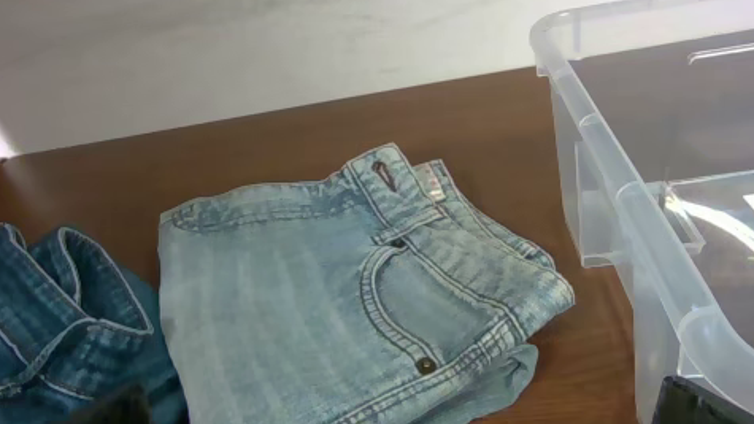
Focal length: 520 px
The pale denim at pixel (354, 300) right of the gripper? Nope.
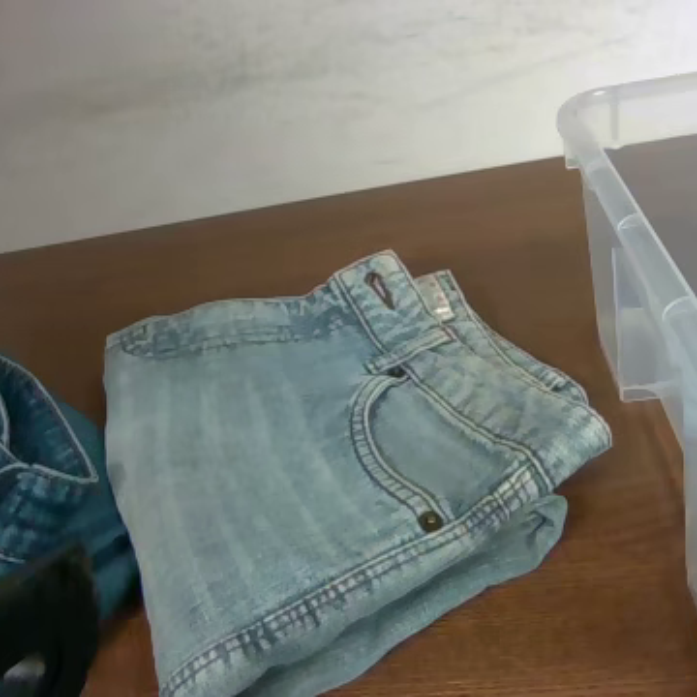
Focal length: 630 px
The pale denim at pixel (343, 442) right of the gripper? Nope.
